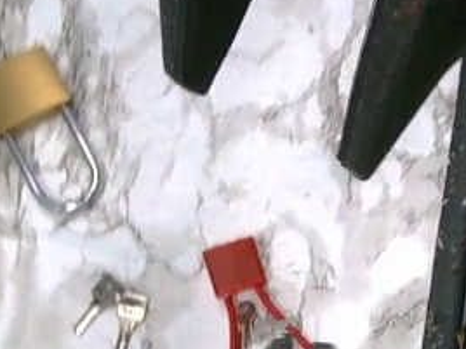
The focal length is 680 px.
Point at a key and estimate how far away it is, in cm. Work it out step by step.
Position in the image: (108, 290)
Edges: (74, 325), (117, 282)
Apparent size = sqrt((117 - 74)^2 + (325 - 282)^2) = 61 px
Actual size ≈ 3.8 cm
Depth = focal length * actual size / apparent size = 680 * 3.8 / 61 = 42.4 cm
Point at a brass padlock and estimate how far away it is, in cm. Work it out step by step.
Position in the image: (19, 91)
Edges: (4, 61), (79, 211)
Apparent size = sqrt((79 - 4)^2 + (211 - 61)^2) = 168 px
Actual size ≈ 11.2 cm
Depth = focal length * actual size / apparent size = 680 * 11.2 / 168 = 45.3 cm
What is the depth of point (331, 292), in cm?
43.7
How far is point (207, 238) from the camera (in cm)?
44.2
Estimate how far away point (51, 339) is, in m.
0.428
